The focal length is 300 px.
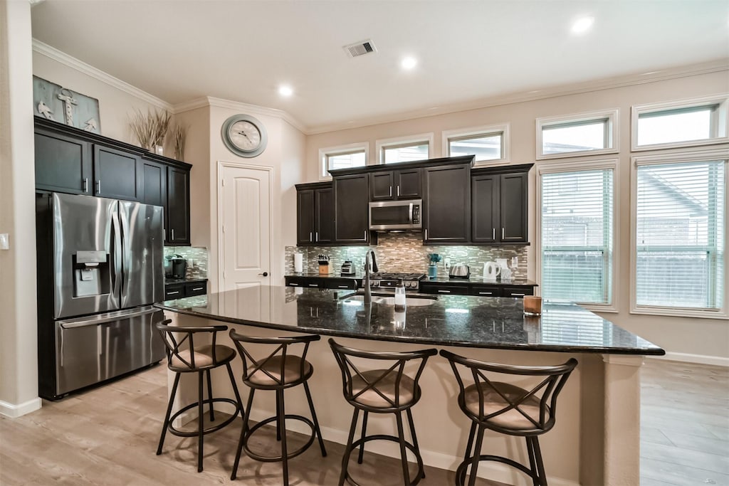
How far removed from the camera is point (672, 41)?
3.03 m

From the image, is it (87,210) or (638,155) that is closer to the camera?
(87,210)

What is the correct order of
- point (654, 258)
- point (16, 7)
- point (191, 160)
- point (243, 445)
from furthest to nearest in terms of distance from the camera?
point (191, 160) > point (654, 258) > point (16, 7) > point (243, 445)

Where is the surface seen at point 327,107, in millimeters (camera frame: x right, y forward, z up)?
(-560, 4477, 2027)

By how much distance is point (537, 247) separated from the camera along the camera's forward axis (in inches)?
158

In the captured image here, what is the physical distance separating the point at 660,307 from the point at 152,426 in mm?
5337

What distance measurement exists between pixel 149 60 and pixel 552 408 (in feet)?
15.4

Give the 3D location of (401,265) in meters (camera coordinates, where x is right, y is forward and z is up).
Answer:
(0.57, 4.66, -0.34)

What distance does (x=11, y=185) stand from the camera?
7.82 ft

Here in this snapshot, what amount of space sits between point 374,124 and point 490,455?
4.55 metres

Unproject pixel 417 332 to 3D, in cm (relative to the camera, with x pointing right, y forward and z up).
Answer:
(26, 148, -44)

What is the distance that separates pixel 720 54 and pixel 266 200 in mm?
5668

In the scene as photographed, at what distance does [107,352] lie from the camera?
9.47ft

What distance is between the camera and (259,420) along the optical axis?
232 centimetres

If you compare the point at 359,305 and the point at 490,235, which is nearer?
the point at 359,305

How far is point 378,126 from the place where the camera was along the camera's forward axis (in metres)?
4.89

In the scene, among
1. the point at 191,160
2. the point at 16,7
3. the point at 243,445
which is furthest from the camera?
the point at 191,160

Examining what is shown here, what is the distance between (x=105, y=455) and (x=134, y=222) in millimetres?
2130

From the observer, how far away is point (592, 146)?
3877 millimetres

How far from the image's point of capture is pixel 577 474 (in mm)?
1556

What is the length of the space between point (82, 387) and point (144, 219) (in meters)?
1.66

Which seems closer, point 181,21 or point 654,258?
point 181,21

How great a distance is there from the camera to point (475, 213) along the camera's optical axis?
4.06m
